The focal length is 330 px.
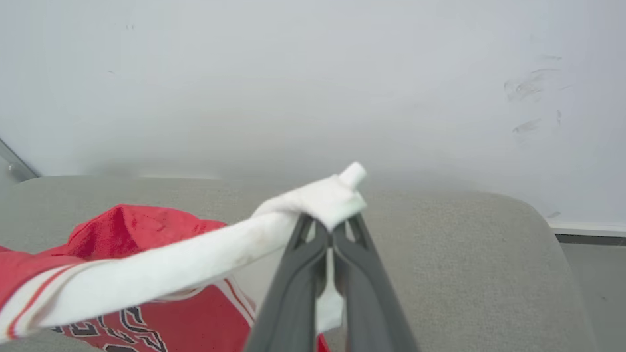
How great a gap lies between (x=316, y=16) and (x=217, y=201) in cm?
36.8

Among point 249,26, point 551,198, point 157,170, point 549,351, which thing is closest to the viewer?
point 549,351

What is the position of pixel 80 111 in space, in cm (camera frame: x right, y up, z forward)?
(-57.4, 16.0, 81.6)

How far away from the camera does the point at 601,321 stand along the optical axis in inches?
26.16

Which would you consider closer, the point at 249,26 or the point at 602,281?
the point at 249,26

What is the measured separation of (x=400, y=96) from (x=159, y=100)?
52.7 cm

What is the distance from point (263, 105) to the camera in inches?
27.45

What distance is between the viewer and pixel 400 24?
538 mm

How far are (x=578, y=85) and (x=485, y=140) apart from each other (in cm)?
18.1

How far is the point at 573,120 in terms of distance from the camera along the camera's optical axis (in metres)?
0.594

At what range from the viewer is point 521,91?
0.574m

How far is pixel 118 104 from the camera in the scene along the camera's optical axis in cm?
77.5

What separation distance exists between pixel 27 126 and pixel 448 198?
109.0cm

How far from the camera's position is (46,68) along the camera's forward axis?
2.435ft

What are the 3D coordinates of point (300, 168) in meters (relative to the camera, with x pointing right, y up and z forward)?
(-0.031, 0.020, 0.796)

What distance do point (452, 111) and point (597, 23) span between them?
0.835ft

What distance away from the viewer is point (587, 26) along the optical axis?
1.586ft

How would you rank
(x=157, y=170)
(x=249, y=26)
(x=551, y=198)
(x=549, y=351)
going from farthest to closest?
(x=157, y=170) > (x=551, y=198) > (x=249, y=26) > (x=549, y=351)

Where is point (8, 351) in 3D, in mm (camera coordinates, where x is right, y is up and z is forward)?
(-416, -239, 434)

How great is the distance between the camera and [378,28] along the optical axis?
55.1 centimetres

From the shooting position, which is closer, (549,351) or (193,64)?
(549,351)

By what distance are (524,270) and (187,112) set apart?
0.714 metres
